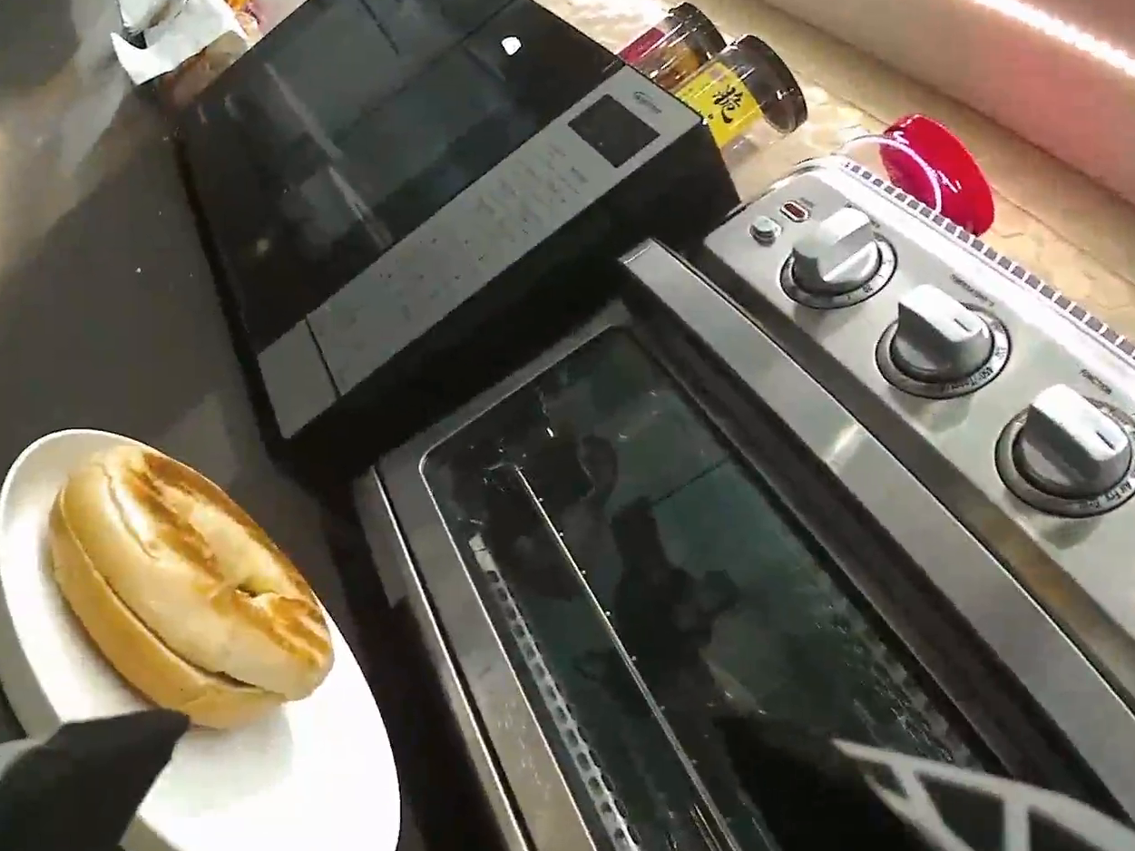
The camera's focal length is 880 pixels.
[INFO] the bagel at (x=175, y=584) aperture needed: 4 inches.
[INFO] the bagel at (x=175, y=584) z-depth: 10 inches.
